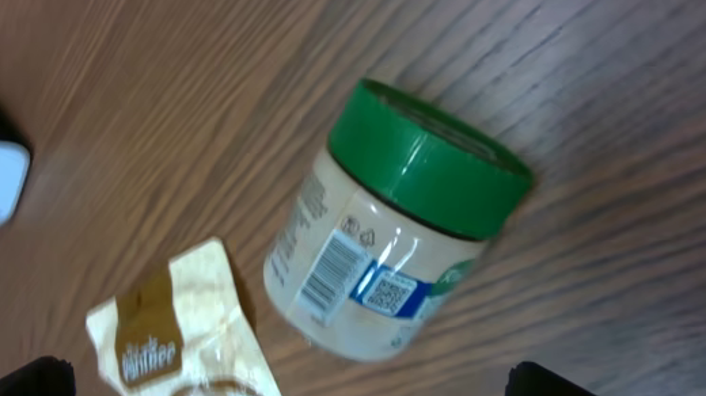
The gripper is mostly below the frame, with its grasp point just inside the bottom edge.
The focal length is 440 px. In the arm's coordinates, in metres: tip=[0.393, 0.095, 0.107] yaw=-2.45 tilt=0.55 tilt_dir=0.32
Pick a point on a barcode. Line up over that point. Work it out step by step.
Barcode: pixel (342, 262)
Where the gripper would land: (383, 297)
Error right in the image ≈ -0.013 m
Error up in the image ≈ 0.011 m
Image right, in the arm's axes = (cos(yaw), sin(yaw)) = (cos(-2.45), sin(-2.45)) = (-0.770, -0.638)
Image up, in the arm's axes = (-sin(yaw), cos(yaw)) = (0.638, -0.770)
Move = error right * image right + error up * image up = -0.013 * (-0.770, -0.638) + 0.011 * (0.638, -0.770) = (0.017, 0.000) m
Target = tip + move = (0.393, 0.095) + (0.017, 0.000) = (0.410, 0.095) m
Distance to move = sqrt(0.017^2 + 0.000^2) = 0.017 m
Lined up to begin with (within 0.02 m)? 0.017 < 0.02, so yes
